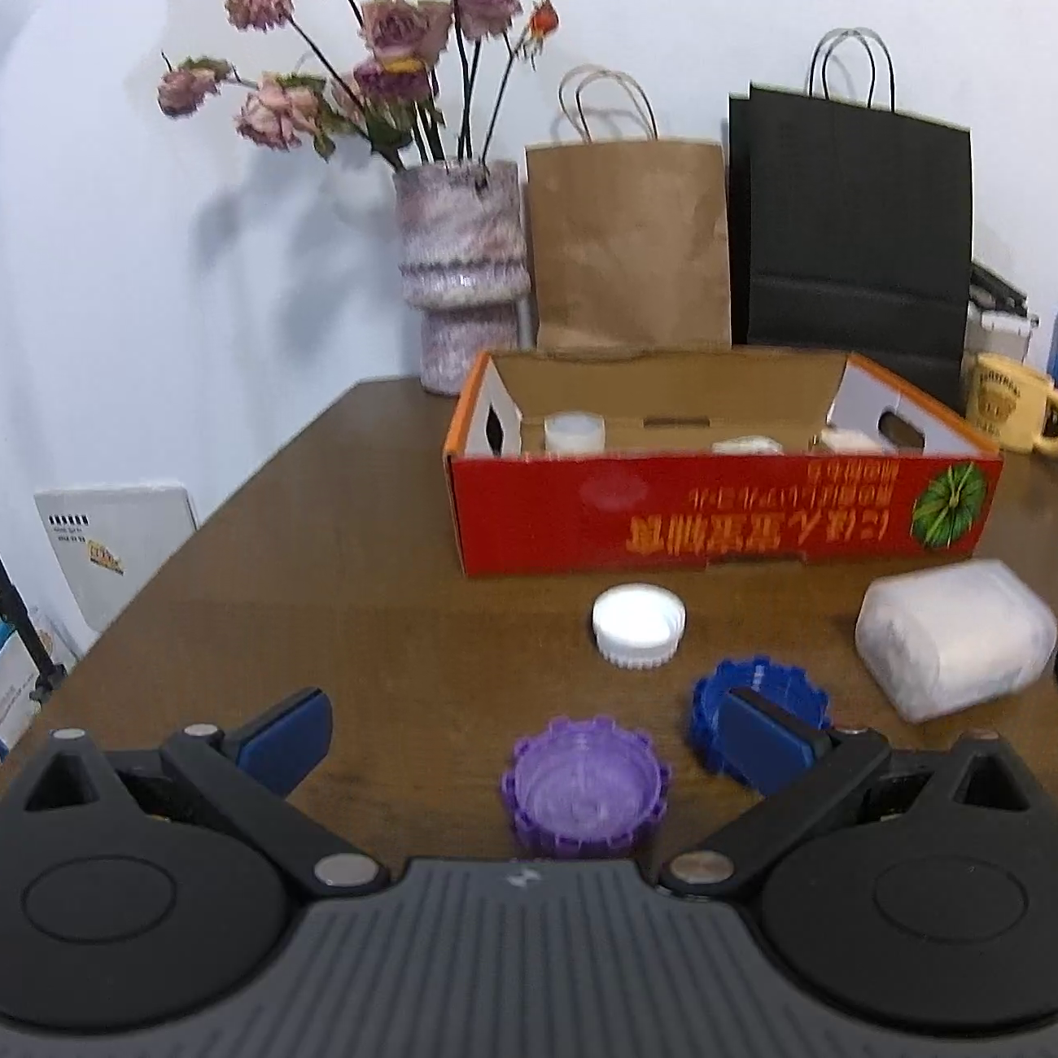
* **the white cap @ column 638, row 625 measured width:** 4.0 centimetres
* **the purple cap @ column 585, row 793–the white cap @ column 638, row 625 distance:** 9.0 centimetres
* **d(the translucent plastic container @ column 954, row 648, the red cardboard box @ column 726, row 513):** 13.4 centimetres
